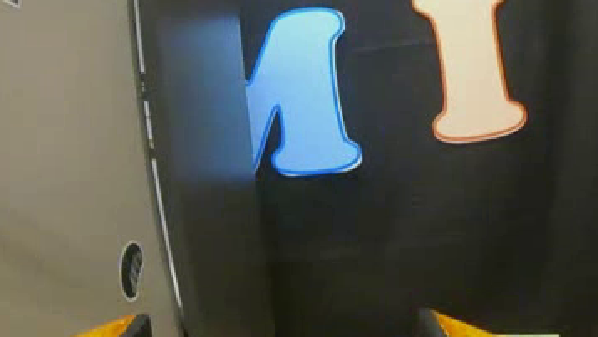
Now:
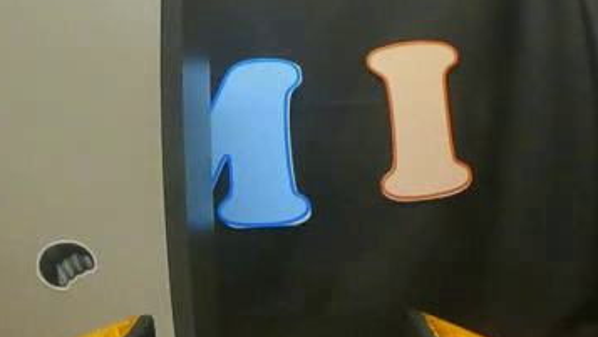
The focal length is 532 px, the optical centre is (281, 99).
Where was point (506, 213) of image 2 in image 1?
[566, 154]
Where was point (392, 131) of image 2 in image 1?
[442, 72]
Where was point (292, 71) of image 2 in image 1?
[334, 17]
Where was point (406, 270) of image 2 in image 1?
[463, 215]
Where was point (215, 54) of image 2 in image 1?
[248, 9]
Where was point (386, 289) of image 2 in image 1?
[443, 234]
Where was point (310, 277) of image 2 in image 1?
[365, 223]
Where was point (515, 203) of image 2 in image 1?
[575, 143]
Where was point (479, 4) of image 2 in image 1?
out of view
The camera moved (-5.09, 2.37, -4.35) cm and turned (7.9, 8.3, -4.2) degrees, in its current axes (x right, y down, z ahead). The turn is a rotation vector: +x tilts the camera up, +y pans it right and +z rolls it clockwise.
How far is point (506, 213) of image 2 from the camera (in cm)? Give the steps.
Same point in image 1: (566, 154)
Lens distortion: too large to triangulate
Estimated depth ≈ 83.5 cm
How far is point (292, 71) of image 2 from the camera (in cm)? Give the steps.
Same point in image 1: (334, 17)
Lens distortion: too large to triangulate
Estimated depth ≈ 88.0 cm
